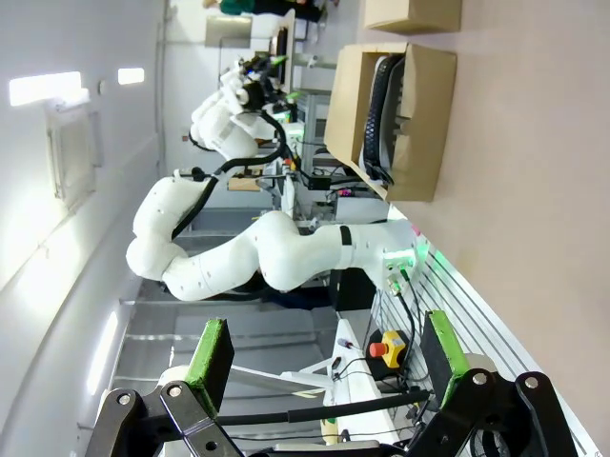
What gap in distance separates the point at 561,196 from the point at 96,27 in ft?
13.316

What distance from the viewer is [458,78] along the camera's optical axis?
0.436 meters

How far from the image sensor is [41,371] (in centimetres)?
188.1

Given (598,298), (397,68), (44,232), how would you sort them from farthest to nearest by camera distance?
1. (44,232)
2. (397,68)
3. (598,298)

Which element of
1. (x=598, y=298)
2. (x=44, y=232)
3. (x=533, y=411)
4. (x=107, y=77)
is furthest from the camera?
(x=107, y=77)

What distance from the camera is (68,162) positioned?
2.478m

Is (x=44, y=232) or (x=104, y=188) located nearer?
(x=44, y=232)

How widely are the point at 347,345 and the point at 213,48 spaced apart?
543.9 cm

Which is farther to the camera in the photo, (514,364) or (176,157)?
(176,157)

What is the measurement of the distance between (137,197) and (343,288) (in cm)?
329.3

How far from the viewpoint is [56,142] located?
2267 mm

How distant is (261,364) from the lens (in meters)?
3.631

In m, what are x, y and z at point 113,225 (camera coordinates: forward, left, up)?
(3.577, 2.199, 0.116)

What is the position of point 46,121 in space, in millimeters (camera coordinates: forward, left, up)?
(2074, 2027, 891)

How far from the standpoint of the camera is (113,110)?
342.1 cm

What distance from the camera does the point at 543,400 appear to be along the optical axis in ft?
0.241

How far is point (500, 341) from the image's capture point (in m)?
0.543

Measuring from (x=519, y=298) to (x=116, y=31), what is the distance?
14.989 feet

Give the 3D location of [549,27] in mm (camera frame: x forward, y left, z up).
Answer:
(255, -261, 222)

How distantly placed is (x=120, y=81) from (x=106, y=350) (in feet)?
10.212

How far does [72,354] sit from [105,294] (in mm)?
958

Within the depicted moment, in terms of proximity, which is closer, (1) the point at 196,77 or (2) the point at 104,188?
(2) the point at 104,188

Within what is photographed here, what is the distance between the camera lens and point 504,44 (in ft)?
1.089
